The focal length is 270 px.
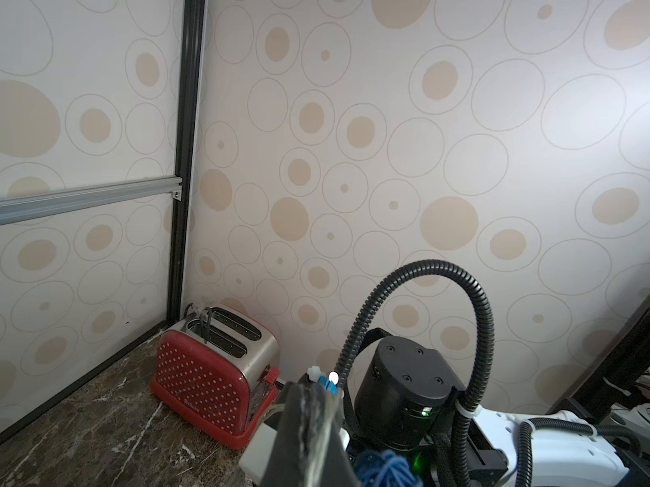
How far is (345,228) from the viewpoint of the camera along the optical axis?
63.9 centimetres

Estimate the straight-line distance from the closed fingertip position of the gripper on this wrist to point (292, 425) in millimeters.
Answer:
23

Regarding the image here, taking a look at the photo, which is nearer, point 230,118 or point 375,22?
point 375,22

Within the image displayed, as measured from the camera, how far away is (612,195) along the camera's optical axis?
48.8cm

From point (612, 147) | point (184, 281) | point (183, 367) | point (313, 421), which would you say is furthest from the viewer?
point (184, 281)

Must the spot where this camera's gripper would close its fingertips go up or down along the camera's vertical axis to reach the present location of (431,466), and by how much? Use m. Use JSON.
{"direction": "down", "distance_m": 0.114}

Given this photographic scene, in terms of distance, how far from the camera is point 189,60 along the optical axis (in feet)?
2.01

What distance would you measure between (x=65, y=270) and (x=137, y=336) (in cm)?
32.5

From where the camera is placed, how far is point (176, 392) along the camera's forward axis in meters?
0.60

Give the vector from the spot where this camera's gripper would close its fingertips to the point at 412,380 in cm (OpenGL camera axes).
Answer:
(6.9, -4.2, -10.6)

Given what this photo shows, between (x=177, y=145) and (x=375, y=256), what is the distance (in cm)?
56.3

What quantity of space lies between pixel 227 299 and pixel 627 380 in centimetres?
89.5

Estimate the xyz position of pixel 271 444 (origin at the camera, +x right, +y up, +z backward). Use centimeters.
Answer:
(-2.7, -9.3, -13.2)

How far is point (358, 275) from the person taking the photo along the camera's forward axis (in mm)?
664

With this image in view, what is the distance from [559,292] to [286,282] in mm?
579

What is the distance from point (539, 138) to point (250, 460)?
0.60 m

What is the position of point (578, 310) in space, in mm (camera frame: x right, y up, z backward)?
(478, -119, -551)

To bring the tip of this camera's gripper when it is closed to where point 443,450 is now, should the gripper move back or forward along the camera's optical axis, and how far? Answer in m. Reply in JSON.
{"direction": "forward", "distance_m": 0.118}

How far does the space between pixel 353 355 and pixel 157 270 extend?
0.79 meters

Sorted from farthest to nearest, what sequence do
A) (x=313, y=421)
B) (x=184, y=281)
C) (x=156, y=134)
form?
1. (x=184, y=281)
2. (x=156, y=134)
3. (x=313, y=421)

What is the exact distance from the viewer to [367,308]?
0.541 feet

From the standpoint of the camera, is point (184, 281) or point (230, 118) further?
point (184, 281)

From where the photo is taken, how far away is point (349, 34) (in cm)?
52.6

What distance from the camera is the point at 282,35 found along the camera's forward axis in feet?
1.84

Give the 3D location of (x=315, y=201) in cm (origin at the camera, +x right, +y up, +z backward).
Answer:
(-2.6, 9.2, -64.2)

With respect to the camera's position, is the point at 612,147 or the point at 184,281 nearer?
the point at 612,147

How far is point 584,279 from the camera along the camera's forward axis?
21.03 inches
